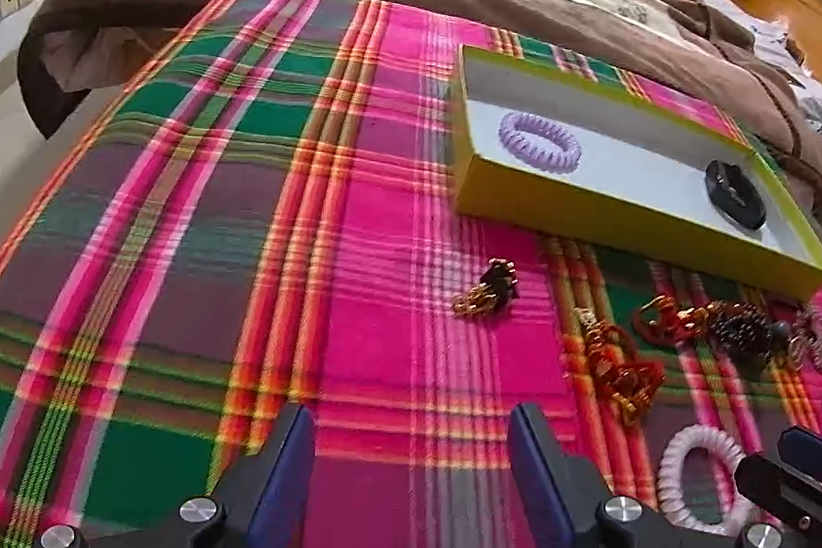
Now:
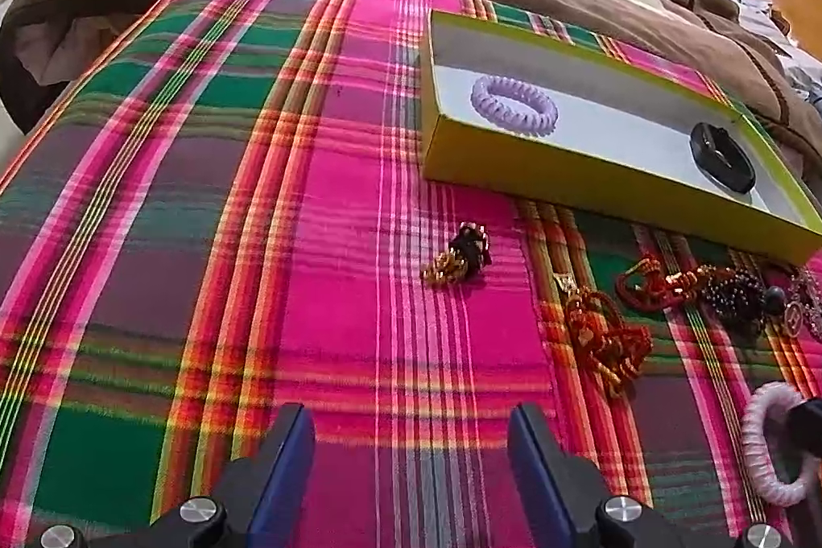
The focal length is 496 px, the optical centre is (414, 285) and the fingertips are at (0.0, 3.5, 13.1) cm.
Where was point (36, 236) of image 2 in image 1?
[82, 253]
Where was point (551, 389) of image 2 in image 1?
[571, 417]
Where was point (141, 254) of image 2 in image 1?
[185, 276]
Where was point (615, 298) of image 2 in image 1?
[631, 332]
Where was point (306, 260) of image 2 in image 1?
[346, 288]
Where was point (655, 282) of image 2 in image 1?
[669, 317]
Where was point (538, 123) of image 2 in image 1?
[562, 161]
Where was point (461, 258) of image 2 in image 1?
[492, 292]
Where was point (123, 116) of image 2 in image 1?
[165, 137]
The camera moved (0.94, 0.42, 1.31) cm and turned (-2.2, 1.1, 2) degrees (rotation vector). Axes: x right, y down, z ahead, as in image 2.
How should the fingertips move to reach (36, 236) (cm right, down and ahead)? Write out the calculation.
In image 1: (82, 253)
Lens distortion: too large to triangulate
Depth by eye ≈ 15.4 cm
Right of the camera ≈ -15.0 cm
Down from the camera ≈ -1.9 cm
Offset = (right, down, depth) - fingertips = (-15.0, -1.9, 15.4) - (0.0, 3.5, 13.1) = (-15.0, -5.4, 2.3) cm
Between the fingers? no
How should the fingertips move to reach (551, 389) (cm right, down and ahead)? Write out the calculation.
In image 1: (571, 417)
Lens distortion: too large to triangulate
Depth by eye ≈ 16.9 cm
Right of the camera ≈ 4.9 cm
Down from the camera ≈ 3.7 cm
Offset = (right, down, depth) - fingertips = (4.9, 3.7, 16.9) - (0.0, 3.5, 13.1) = (4.9, 0.2, 3.8) cm
Between the fingers? no
